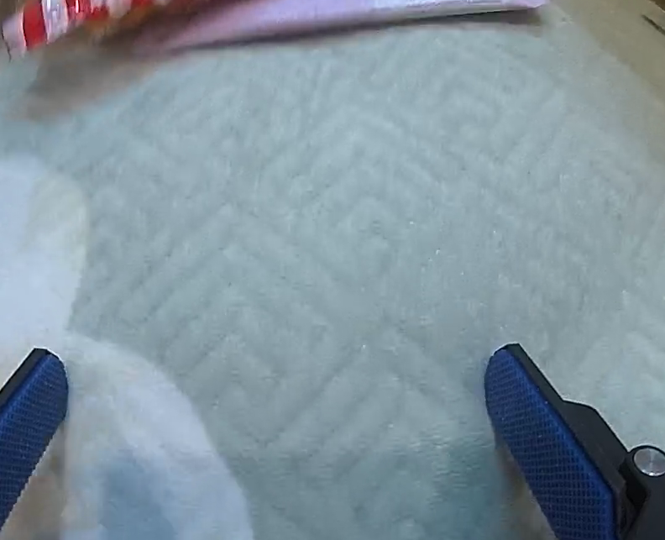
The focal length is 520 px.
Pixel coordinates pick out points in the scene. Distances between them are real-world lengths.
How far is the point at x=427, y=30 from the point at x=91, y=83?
0.111 m or so.
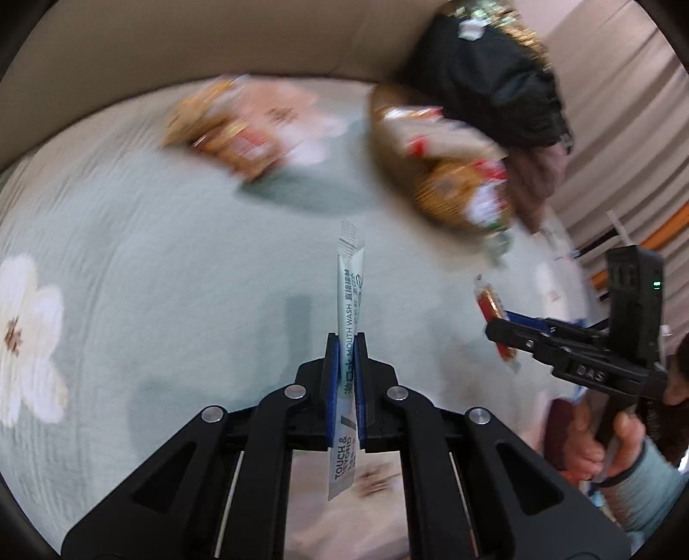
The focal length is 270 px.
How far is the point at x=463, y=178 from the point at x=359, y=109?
0.239 m or so.
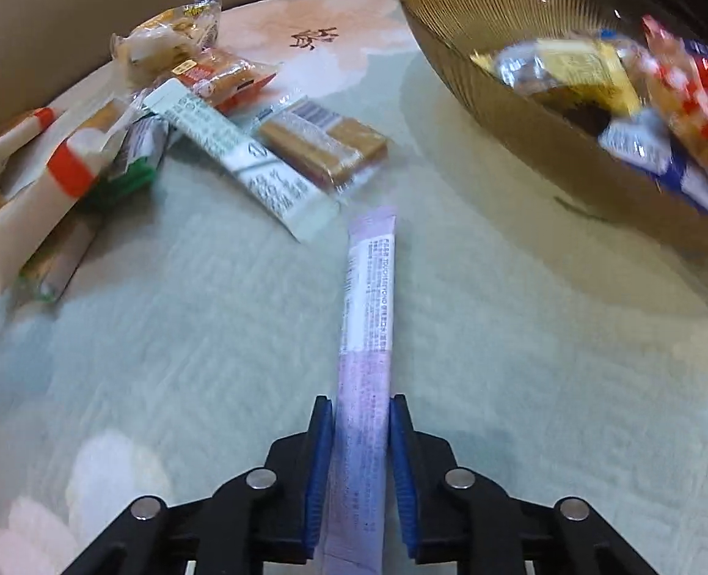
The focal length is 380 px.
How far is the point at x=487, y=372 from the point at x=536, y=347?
0.023 m or so.
